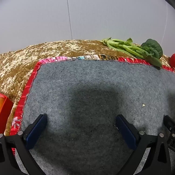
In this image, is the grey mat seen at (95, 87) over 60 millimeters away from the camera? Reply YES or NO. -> YES.
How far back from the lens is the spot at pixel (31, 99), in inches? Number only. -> 4.1
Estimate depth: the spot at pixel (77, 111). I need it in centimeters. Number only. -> 10.1
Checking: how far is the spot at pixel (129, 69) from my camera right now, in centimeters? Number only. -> 14.6
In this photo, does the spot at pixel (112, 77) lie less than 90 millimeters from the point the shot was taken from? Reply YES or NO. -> NO.
